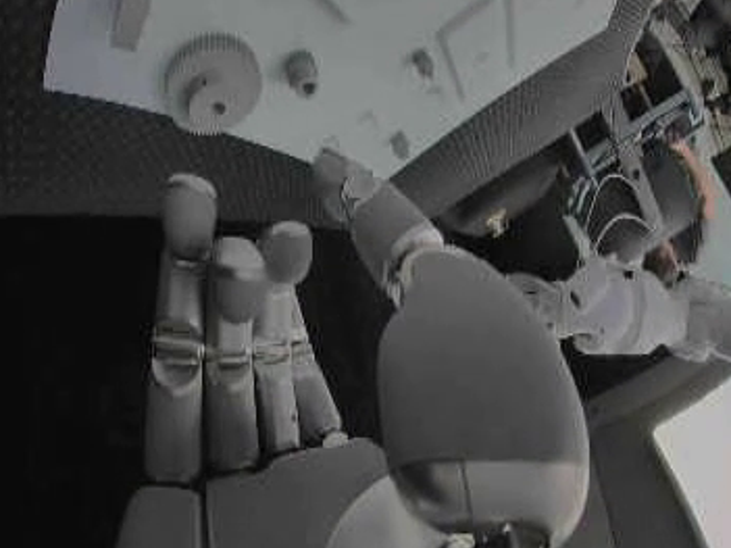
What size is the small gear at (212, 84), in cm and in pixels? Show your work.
Physical span ≈ 4.9 cm
Edge pixels: (212, 34), (212, 132)
Apparent span = 132 - 34 = 98 px
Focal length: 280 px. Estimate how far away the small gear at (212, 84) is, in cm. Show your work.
Depth = focal length × physical span / apparent span = 280 × 4.9 / 98 = 14.0 cm
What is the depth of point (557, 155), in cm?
117.2
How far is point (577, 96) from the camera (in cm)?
38.1
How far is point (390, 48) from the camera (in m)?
0.189
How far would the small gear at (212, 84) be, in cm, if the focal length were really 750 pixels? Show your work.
Depth = focal length × physical span / apparent span = 750 × 4.9 / 98 = 37.5 cm
